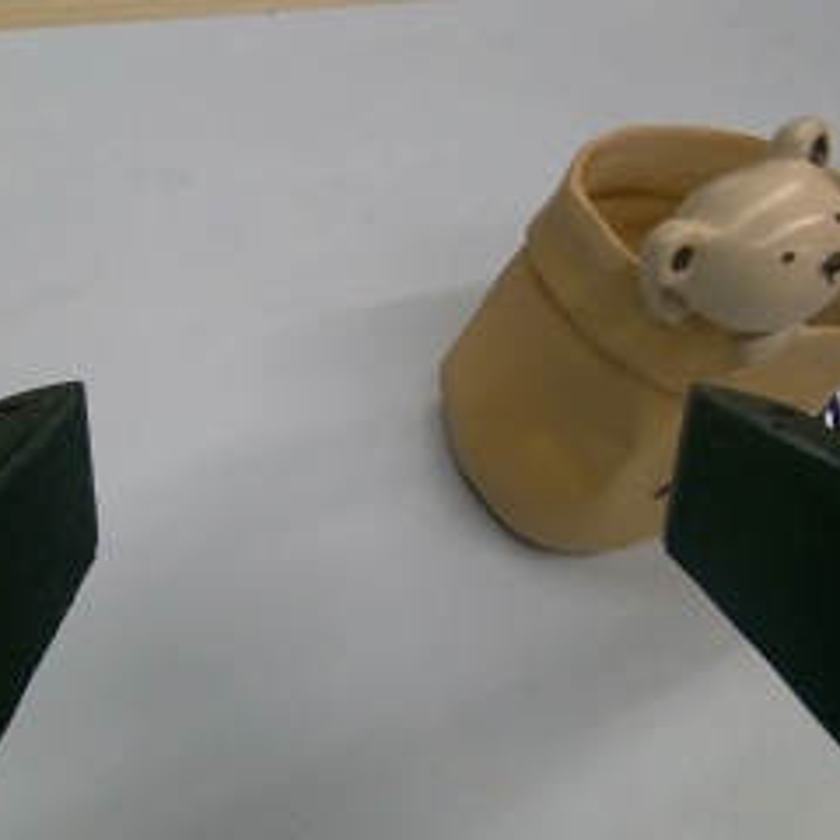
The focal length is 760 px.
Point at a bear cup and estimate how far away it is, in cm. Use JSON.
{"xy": [673, 351], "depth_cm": 13.7}
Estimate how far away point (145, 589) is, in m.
0.166
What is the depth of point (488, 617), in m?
0.176
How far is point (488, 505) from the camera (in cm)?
18.8
